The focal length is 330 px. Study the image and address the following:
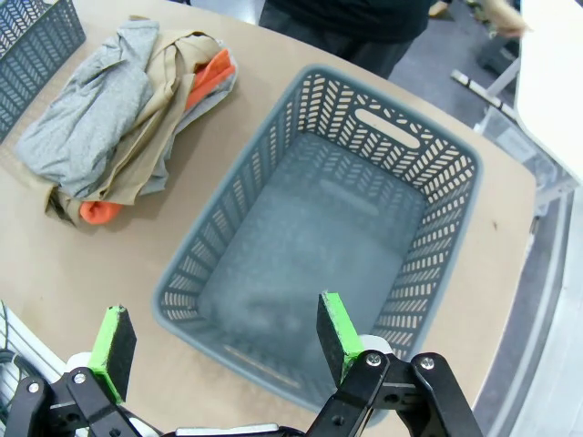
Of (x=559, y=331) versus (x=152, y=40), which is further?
(x=559, y=331)

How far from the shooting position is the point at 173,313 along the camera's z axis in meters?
0.281

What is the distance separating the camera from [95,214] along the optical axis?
32.9cm

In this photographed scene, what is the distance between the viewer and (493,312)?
15.72 inches

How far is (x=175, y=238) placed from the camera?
1.301 ft

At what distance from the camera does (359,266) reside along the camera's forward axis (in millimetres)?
400

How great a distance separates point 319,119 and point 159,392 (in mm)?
396

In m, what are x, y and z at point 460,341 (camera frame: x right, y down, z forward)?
(0.227, 0.154, 0.386)

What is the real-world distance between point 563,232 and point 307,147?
1747 mm

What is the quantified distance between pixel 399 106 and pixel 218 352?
0.981 feet

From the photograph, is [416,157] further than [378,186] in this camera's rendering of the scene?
No

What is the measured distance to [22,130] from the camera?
0.419 m

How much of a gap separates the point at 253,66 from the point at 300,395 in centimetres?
45.3

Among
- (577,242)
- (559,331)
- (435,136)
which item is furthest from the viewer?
(577,242)

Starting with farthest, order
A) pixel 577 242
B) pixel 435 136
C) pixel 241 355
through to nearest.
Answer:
1. pixel 577 242
2. pixel 435 136
3. pixel 241 355

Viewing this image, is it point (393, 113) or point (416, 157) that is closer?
point (393, 113)

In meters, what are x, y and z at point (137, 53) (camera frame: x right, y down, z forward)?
(-0.187, -0.212, 0.336)

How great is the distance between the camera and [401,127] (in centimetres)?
35.0

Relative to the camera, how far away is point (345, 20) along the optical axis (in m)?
0.548

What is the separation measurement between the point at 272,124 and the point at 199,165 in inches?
5.78

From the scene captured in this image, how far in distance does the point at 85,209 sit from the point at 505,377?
5.296ft

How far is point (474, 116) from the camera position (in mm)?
1582

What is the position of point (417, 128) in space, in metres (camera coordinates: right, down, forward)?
(0.140, -0.108, 0.338)
